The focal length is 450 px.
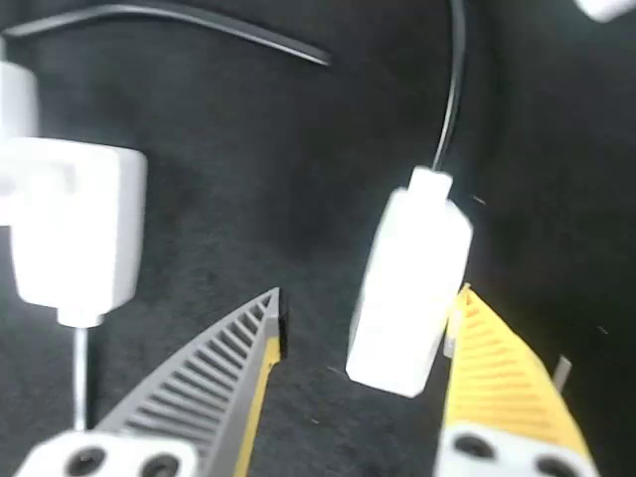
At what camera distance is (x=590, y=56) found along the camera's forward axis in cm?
12.8

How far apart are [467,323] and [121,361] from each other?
0.359ft

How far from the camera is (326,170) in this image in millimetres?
137

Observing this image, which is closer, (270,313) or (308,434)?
(270,313)

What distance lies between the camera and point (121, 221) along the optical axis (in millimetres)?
130

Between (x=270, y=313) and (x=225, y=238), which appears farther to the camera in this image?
(x=225, y=238)

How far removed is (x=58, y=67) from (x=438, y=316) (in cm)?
13.5

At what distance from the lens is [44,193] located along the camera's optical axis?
114mm

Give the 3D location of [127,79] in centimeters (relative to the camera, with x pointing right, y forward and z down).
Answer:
(-5.5, 13.9, -4.7)

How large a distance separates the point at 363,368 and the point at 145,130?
0.10 metres

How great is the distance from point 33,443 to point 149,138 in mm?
113

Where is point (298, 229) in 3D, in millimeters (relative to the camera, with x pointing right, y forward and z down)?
(-3, 140, -1)

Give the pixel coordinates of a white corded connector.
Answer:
(410, 283)

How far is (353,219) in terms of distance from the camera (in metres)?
0.14

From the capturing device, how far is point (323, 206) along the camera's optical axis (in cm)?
13.9

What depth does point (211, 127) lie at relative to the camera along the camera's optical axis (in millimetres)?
138

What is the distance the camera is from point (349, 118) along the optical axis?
0.14m
